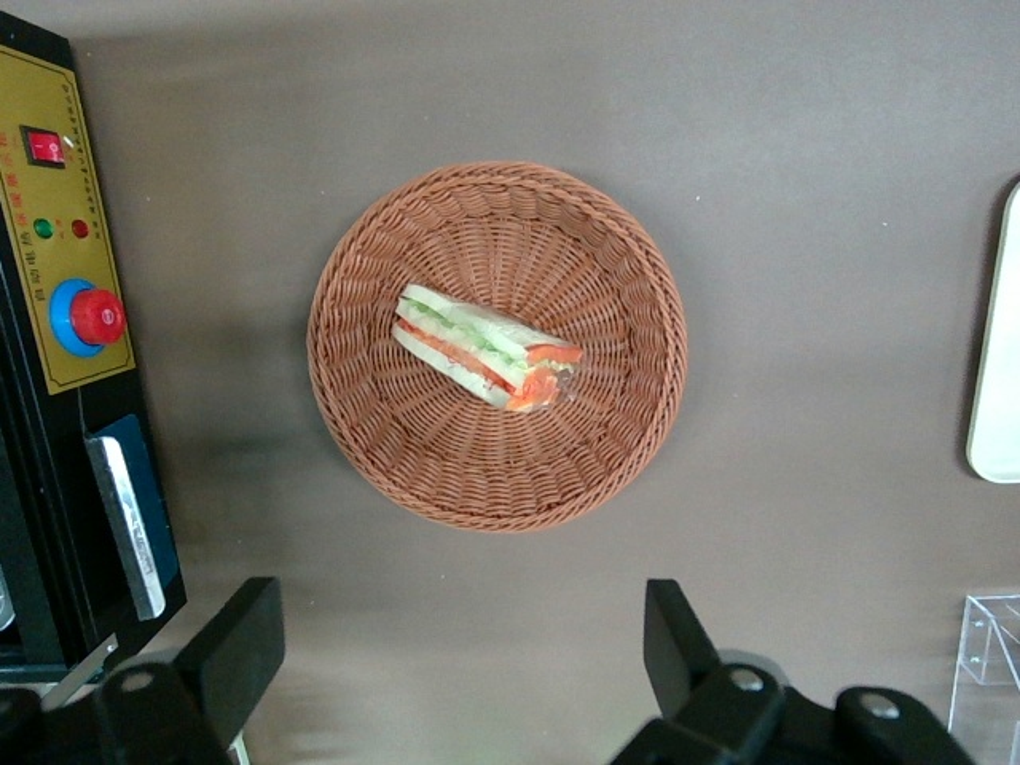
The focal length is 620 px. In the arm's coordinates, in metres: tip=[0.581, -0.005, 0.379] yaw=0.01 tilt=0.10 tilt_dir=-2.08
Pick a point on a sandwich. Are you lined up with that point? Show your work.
Sandwich: at (486, 346)
Going straight down, the gripper lands at: (513, 371)
Gap right in the picture ~ -0.019 m
Gap up in the picture ~ 0.013 m
Picture right, in the arm's axes = (cos(yaw), sin(yaw)) = (cos(0.01), sin(0.01)) = (1.000, 0.010)
Picture up, in the arm's axes = (-sin(yaw), cos(yaw)) = (-0.010, 1.000)
Move = gap right * picture right + gap up * picture up = -0.019 * (1.000, 0.010) + 0.013 * (-0.010, 1.000) = (-0.019, 0.013) m
Goal = tip + move = (0.581, -0.005) + (-0.019, 0.013) = (0.562, 0.008) m
Distance to move = sqrt((-0.019)**2 + 0.013**2) = 0.023 m
Lined up (within 0.02 m)? 0.023 >= 0.02, so no
